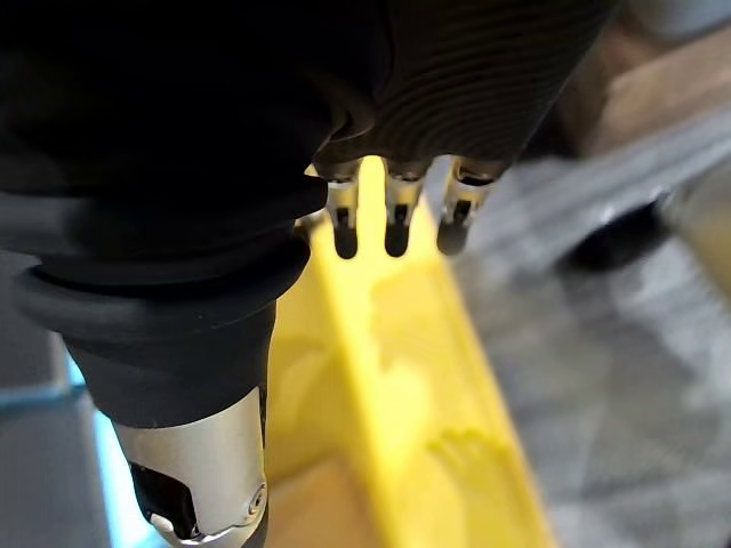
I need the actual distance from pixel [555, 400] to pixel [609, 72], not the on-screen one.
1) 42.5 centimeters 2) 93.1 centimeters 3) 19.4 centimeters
1
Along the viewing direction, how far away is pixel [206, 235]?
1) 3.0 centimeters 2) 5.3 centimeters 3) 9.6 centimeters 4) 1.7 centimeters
2
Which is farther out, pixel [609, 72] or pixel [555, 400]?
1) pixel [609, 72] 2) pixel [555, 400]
2
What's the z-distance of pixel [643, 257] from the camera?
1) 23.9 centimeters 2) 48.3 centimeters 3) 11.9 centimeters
2
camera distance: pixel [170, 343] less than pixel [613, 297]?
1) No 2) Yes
2
